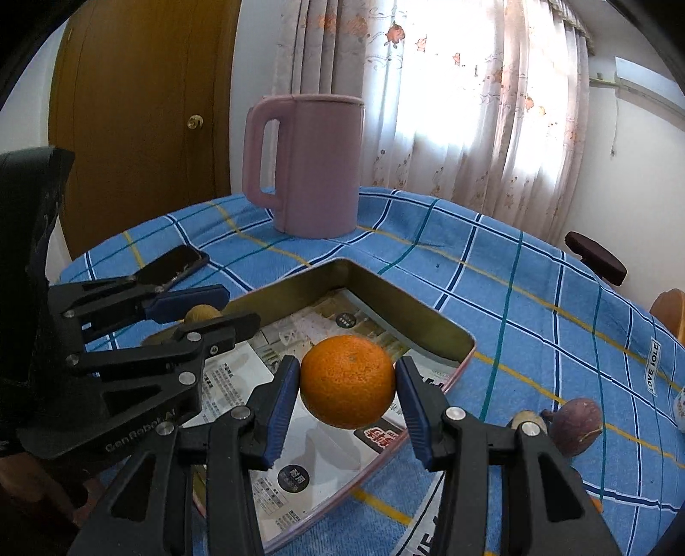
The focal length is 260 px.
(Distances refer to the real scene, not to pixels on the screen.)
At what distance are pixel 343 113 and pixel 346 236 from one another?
187 millimetres

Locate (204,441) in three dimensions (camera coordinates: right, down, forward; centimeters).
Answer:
(-4.4, 4.6, 6.5)

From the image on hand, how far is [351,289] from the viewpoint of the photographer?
10.32 inches

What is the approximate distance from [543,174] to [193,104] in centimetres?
213.6

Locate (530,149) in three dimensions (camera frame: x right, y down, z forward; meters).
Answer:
(1.190, -0.936, 1.186)

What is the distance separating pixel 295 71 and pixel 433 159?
2.389 feet

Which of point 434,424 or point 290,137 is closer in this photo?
point 434,424

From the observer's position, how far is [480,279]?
12.70 inches

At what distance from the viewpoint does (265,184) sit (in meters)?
0.87

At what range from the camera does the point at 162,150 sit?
2.195 ft

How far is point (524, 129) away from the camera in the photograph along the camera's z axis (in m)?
1.07

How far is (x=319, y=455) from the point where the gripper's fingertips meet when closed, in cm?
6.8

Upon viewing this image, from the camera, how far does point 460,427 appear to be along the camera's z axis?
6.9cm

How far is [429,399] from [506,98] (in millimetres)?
1581

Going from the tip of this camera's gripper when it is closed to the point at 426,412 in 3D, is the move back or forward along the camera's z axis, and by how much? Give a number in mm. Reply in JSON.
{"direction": "back", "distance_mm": 50}

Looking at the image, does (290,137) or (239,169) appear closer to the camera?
(290,137)

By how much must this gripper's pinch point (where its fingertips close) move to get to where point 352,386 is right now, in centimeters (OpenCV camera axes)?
(0.2, 0.2, -2.6)

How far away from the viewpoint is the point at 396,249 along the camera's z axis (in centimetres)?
37.0

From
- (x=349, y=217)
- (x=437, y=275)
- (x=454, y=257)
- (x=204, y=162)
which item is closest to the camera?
(x=437, y=275)

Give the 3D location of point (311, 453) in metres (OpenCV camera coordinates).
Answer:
(-0.022, 0.100, 0.142)

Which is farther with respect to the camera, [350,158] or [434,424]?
[350,158]

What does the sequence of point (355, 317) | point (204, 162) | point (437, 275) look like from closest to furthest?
point (355, 317) → point (437, 275) → point (204, 162)

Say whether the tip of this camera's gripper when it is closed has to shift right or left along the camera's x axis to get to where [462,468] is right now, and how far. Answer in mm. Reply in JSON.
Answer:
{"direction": "right", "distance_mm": 30}

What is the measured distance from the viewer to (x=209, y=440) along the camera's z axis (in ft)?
0.20

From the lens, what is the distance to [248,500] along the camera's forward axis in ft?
0.15

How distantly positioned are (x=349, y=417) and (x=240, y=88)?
1.05 metres

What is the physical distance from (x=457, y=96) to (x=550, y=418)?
131.8cm
